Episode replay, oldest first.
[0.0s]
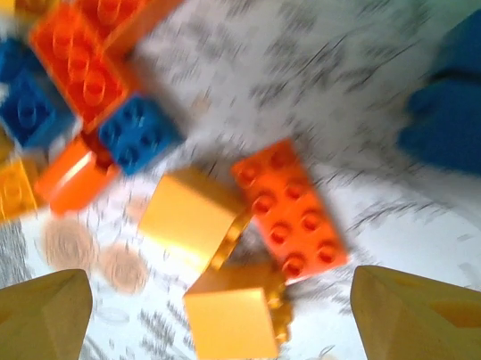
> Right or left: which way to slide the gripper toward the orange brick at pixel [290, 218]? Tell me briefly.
Right for the orange brick at pixel [290, 218].
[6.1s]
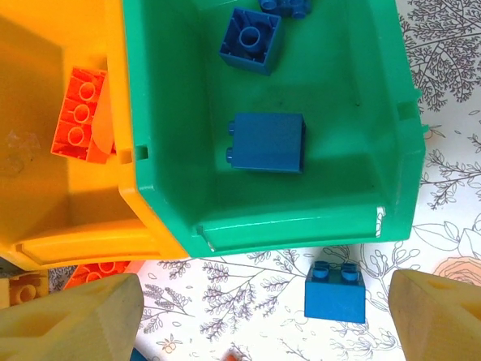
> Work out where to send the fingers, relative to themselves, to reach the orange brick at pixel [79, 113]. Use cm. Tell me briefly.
About 12.9 cm left, 1.1 cm up and 14.8 cm forward.
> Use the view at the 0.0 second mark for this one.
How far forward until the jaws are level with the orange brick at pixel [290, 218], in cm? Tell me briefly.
6.4 cm.
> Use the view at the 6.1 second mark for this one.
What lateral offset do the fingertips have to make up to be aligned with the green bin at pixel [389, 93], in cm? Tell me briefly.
About 4.8 cm right.
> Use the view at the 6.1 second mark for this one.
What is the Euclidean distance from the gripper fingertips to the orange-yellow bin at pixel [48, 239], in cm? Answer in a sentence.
It's 16.4 cm.
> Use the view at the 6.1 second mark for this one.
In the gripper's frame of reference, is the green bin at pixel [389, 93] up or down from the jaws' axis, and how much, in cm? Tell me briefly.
Target offset 4.6 cm up.
